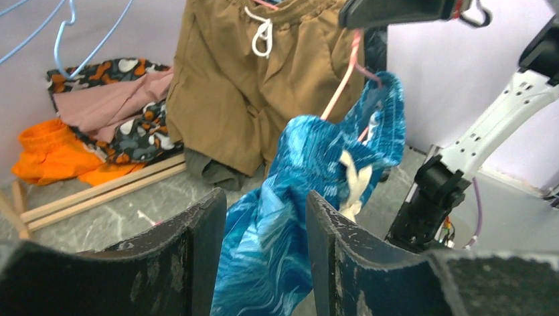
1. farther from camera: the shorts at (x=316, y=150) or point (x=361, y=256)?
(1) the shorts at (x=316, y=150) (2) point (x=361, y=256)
(1)
